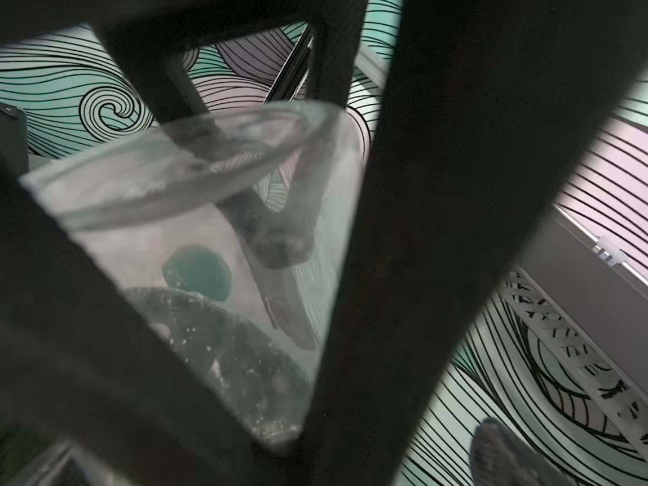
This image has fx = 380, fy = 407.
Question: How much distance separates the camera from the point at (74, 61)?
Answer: 0.502 meters.

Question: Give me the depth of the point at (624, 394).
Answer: 0.241 meters.

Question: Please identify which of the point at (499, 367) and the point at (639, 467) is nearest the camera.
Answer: The point at (639, 467).

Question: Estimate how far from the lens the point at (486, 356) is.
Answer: 0.446 meters.

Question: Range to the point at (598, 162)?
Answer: 0.398 meters.

